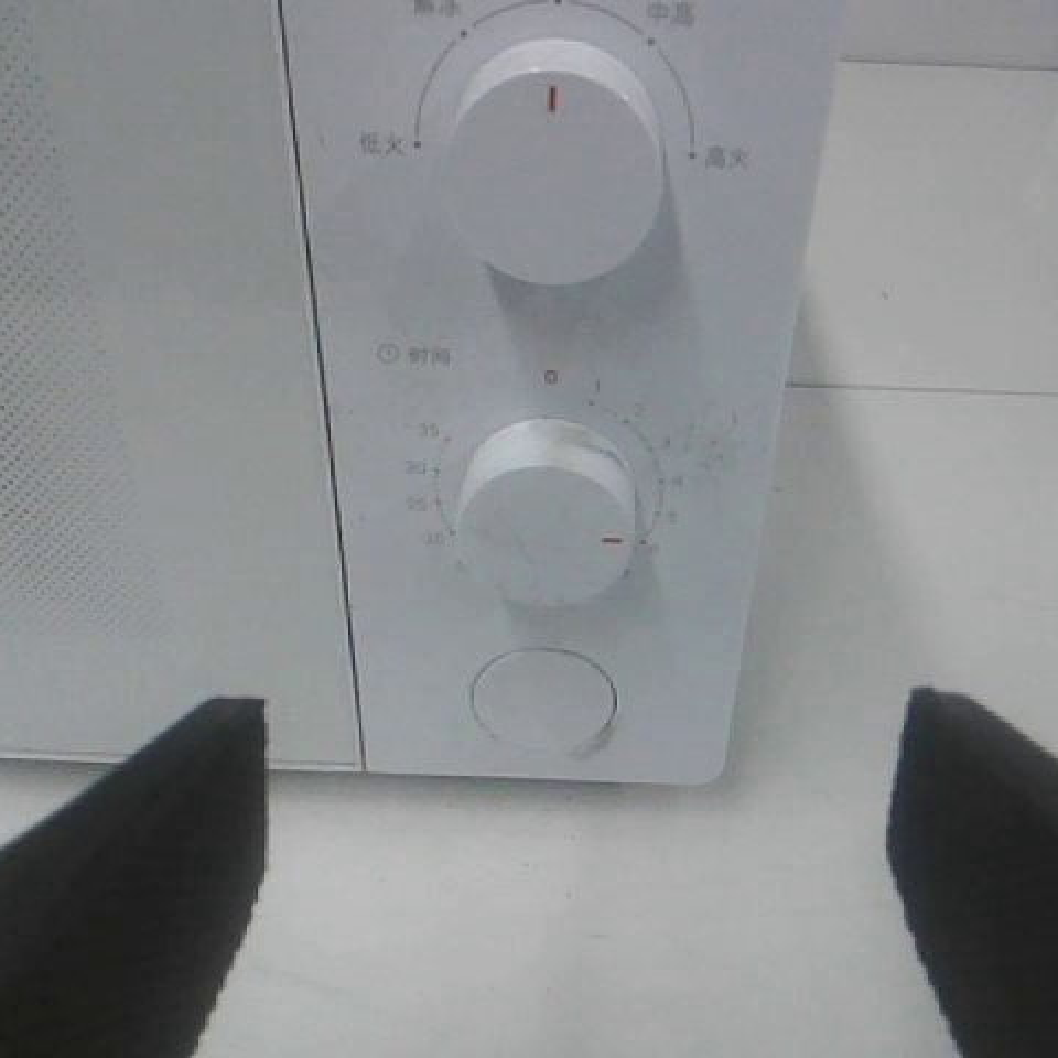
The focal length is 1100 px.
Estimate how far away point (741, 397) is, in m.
0.220
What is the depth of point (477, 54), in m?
0.184
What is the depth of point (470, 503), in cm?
21.6
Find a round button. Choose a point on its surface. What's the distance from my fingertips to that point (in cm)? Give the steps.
Where the fingertips would meet: at (584, 773), depth ≈ 12.0 cm
Round button: at (543, 702), depth ≈ 26.7 cm
Ahead = object depth − fingertip depth = 26.7 − 12.0 = 14.7 cm
Right of the fingertips ≈ -1.0 cm
Down from the fingertips ≈ 2.1 cm
Distance = √(ahead² + right² + down²) = √(14.7² + (-1.0)² + 2.1²) = 14.9 cm
